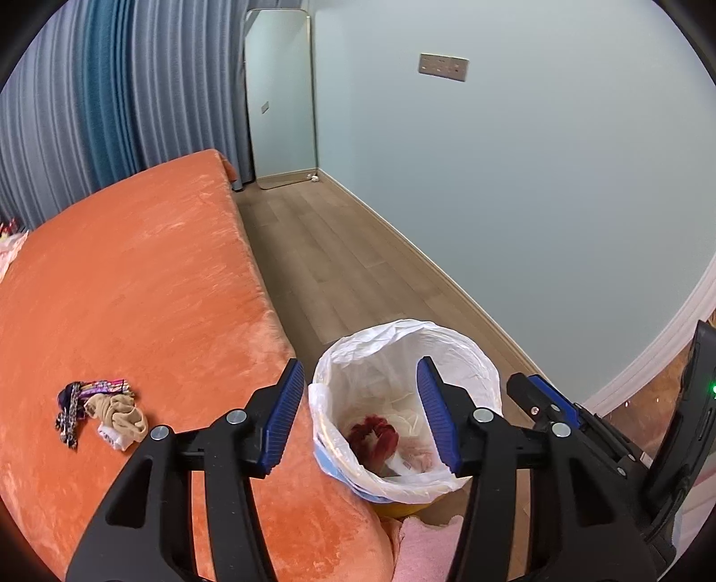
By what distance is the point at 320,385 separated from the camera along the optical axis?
0.320 metres

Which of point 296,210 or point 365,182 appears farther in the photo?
point 296,210

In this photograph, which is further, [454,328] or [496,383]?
[454,328]

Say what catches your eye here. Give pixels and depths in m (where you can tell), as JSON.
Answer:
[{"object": "pink dotted scrunchie", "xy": [418, 457], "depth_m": 0.401}, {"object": "white-lined waste bin", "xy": [452, 344], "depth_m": 0.402}, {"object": "dark red velvet scrunchie", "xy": [373, 440]}]

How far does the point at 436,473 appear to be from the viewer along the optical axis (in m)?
0.305

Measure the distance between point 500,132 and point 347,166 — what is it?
1124 mm

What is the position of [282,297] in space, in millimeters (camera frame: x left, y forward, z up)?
(326, 1144, -29)

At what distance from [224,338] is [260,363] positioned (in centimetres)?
7.9

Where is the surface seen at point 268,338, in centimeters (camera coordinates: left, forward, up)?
(15.0, 43.3, -7.9)

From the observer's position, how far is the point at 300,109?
172.8 centimetres

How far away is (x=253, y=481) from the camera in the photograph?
0.256 metres

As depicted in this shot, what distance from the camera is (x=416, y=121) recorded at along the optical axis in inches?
40.00

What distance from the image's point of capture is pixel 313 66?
1532mm

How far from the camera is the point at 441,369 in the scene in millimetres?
439

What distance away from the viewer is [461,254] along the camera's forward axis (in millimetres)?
1088

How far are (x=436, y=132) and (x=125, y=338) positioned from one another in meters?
1.196

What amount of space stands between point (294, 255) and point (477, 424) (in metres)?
1.339

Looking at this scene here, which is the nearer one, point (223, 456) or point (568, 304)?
point (223, 456)
